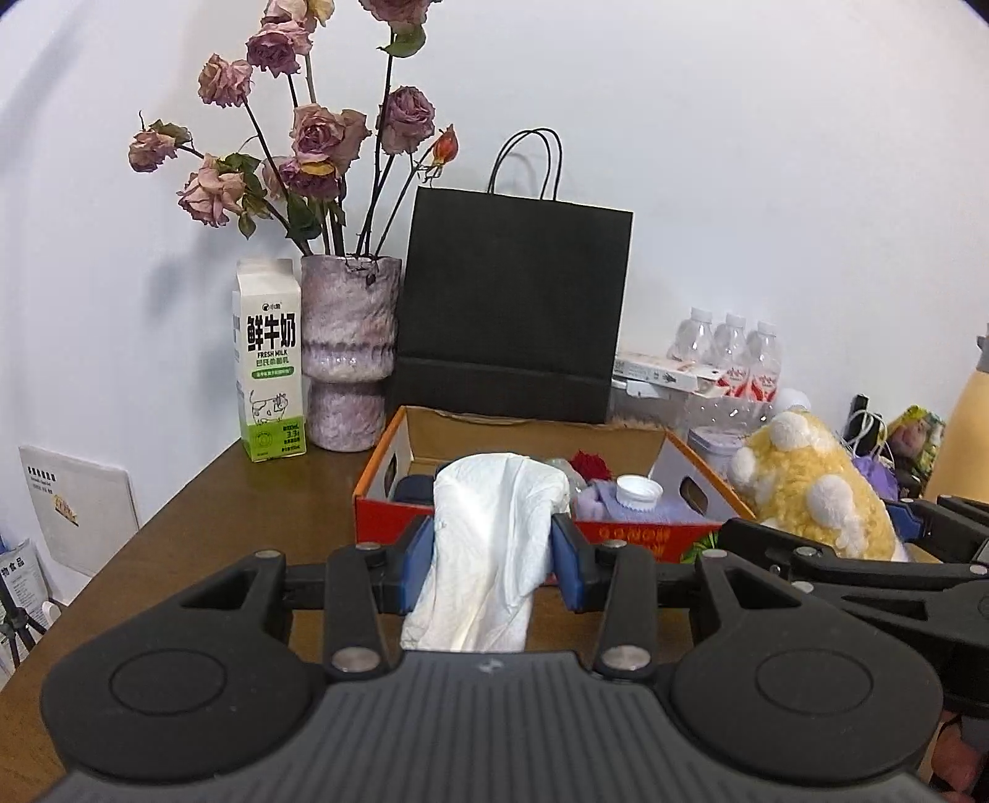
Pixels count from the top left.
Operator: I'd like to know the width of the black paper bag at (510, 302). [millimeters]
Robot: 253
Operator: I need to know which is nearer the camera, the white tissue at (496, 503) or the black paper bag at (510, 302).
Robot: white tissue
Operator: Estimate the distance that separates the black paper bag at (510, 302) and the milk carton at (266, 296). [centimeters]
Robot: 27.6
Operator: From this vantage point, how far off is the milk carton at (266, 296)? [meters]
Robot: 0.453
